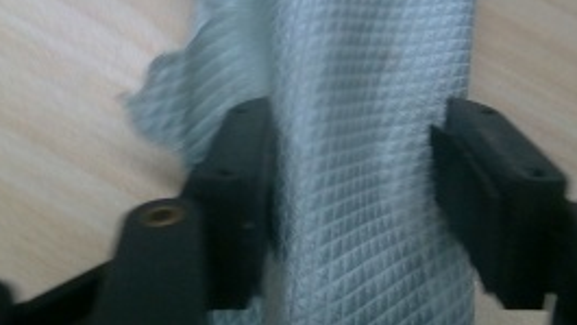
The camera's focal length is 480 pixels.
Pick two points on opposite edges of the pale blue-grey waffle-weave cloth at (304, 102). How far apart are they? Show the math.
Physical size ≈ 7.5 cm
Edges: (125, 100), (445, 104)
Apparent size = sqrt((445 - 125)^2 + (104 - 100)^2) = 320 px
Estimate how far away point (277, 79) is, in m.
0.091
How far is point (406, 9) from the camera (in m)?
0.106
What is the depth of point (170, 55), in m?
0.102
